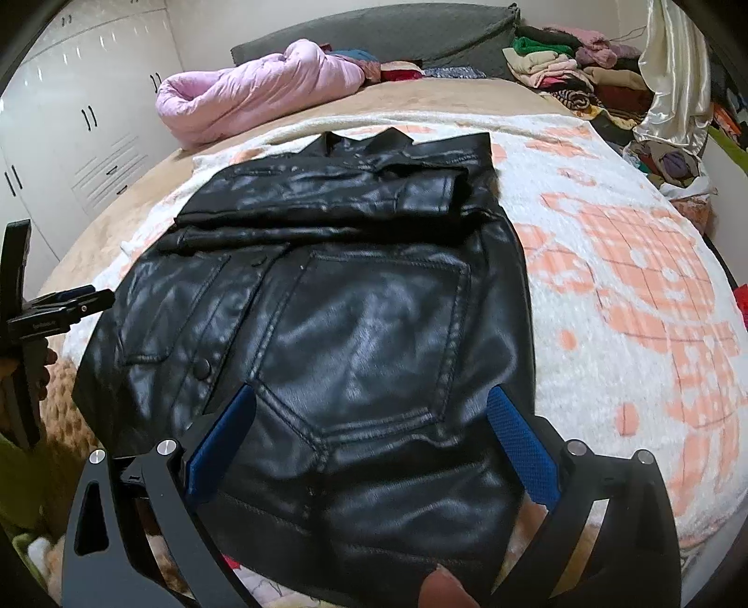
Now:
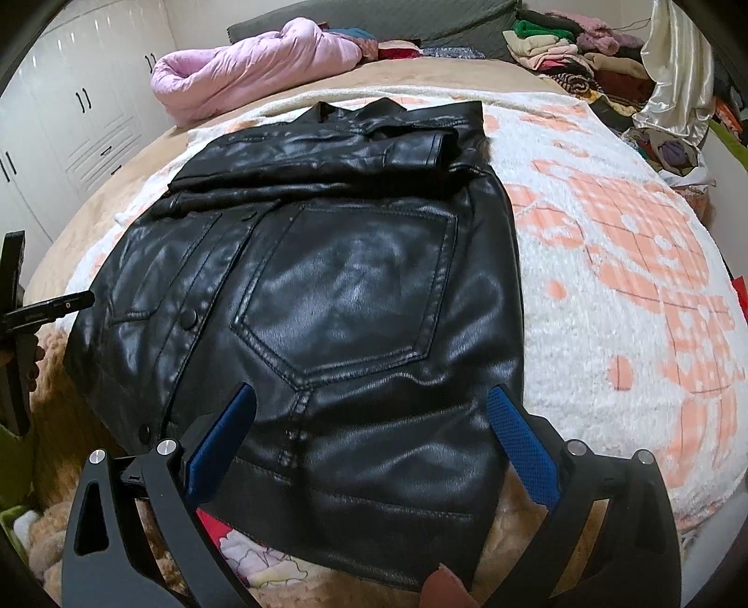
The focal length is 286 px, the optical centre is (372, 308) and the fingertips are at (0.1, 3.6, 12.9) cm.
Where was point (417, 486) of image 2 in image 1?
[432, 537]
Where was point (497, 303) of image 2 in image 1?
[510, 362]
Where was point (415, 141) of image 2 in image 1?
[426, 183]
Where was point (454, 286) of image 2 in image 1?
[468, 345]
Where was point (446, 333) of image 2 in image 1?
[461, 395]
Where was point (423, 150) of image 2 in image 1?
[434, 195]
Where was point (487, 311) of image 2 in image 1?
[500, 370]
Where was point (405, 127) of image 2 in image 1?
[415, 166]
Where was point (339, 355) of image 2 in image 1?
[356, 415]
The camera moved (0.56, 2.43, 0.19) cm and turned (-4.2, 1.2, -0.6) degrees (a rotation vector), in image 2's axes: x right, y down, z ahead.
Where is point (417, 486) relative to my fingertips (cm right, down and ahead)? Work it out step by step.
Match in image 1: (432, 537)
Lens distortion: too large to triangulate
Depth by eye ≈ 11.2 cm
Right of the camera ≈ 2.1 cm
Down from the camera ≈ 8.2 cm
Offset = (right, down, depth) - fingertips = (2.1, 8.2, 11.2) - (0.1, 3.6, 12.9) = (2.0, 4.6, -1.7) cm
If I closed now, would that point be between the fingertips? no
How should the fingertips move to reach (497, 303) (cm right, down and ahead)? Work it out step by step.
Match in image 1: (510, 362)
Lens distortion: too large to triangulate
Depth by eye ≈ 15.2 cm
Right of the camera ≈ 7.1 cm
Down from the camera ≈ -0.3 cm
Offset = (right, down, depth) - fingertips = (7.1, -0.3, 15.2) - (0.1, 3.6, 12.9) = (7.0, -3.9, 2.3) cm
If I closed now, would that point be between the fingertips? no
